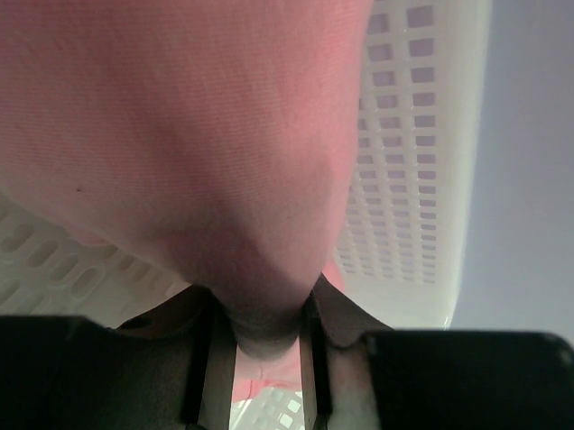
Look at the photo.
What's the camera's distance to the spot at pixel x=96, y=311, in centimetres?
The depth is 13.4 centimetres.
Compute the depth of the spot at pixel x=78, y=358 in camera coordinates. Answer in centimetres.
I'd estimate 3.6 centimetres.
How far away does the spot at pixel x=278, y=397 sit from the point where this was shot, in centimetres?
Close to 26.8 centimetres.
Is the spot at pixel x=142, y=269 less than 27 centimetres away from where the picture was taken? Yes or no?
yes
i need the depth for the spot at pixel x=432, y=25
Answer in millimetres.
Close to 113 millimetres.
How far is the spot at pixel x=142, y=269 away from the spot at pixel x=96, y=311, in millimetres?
Somewhere around 23 millimetres.
